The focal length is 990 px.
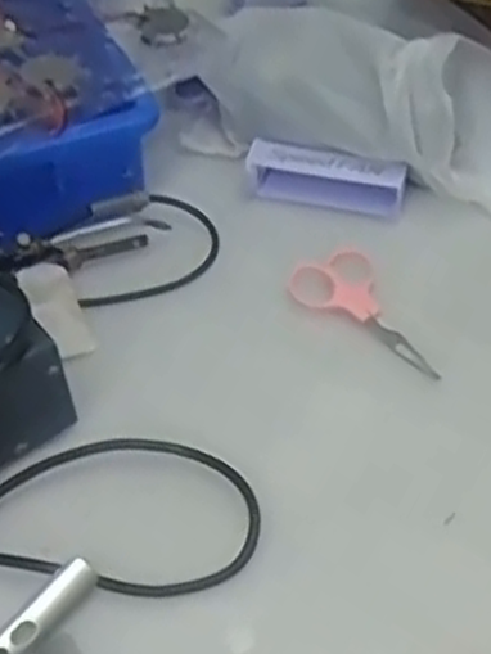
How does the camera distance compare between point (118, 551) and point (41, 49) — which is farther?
point (41, 49)

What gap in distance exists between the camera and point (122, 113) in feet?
1.964

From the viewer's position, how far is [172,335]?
1.905 feet

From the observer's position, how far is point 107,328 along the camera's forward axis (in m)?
0.587

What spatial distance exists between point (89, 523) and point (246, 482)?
80 millimetres

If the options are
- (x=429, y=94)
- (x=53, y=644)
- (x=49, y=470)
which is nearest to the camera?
(x=53, y=644)

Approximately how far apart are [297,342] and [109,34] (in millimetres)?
234

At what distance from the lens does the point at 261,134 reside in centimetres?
66.1

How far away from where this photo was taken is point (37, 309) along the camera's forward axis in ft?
1.877

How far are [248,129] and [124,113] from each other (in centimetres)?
9.7

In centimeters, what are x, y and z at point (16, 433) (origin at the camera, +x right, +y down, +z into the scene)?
(-11.5, 5.4, 50.9)

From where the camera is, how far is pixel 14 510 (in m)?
0.496

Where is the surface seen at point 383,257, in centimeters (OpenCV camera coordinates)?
(8.3, -4.2, 59.8)

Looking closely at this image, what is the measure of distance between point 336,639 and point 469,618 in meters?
0.064

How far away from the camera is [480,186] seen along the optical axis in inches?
24.90

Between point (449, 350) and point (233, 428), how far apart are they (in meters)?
0.134

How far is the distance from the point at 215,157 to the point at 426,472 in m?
0.281

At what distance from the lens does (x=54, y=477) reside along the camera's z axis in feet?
1.677

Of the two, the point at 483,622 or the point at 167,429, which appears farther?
the point at 167,429

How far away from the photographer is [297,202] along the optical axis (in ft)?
2.119

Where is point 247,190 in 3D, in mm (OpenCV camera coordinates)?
(2, -88, 659)

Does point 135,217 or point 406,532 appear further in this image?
point 135,217

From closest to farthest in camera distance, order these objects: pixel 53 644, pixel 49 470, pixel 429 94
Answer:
pixel 53 644 → pixel 49 470 → pixel 429 94
